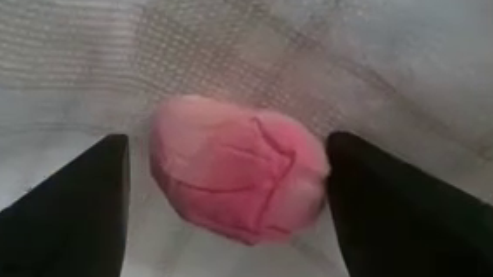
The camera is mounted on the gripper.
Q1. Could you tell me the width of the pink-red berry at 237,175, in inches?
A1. About 1.2 in

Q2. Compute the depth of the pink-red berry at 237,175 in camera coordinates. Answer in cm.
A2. About 9.3 cm

